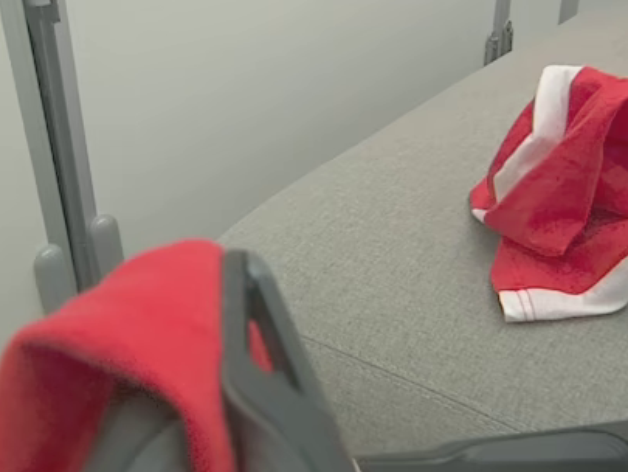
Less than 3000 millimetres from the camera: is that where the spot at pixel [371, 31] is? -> yes
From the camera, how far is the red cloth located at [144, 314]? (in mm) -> 85 millimetres
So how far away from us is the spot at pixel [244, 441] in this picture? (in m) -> 0.071 metres
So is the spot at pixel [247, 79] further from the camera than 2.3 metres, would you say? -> no
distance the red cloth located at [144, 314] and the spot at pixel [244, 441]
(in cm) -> 2.1 centimetres
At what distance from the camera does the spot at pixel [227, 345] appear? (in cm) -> 8.2 centimetres
